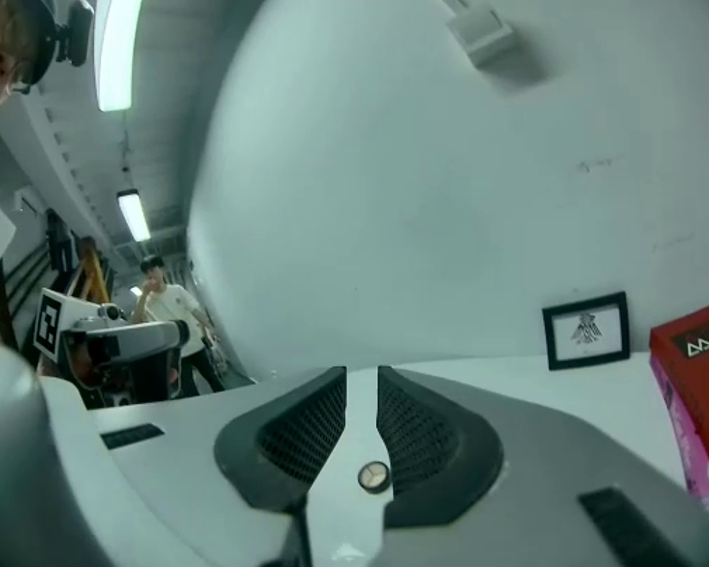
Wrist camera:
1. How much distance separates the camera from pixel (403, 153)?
37.7 cm or so.
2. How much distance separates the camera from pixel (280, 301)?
98.3 cm or so.
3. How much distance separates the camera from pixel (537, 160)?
23.5 cm or so.
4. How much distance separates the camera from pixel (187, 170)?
157.9 cm or so.
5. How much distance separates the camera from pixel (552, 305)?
29.2 cm or so.
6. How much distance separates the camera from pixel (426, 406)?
7.0 cm or so.
